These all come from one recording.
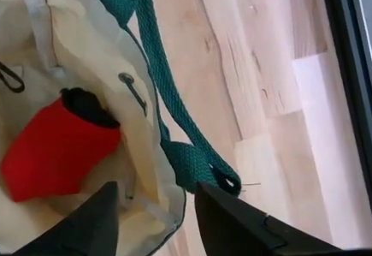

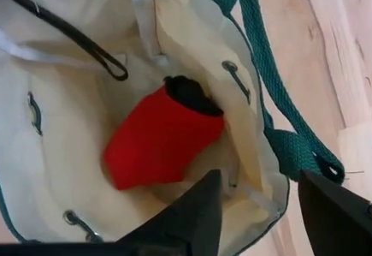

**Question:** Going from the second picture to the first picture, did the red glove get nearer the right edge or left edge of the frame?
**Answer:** left edge

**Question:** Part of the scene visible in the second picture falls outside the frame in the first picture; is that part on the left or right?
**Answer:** left

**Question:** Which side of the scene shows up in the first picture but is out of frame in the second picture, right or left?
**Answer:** right

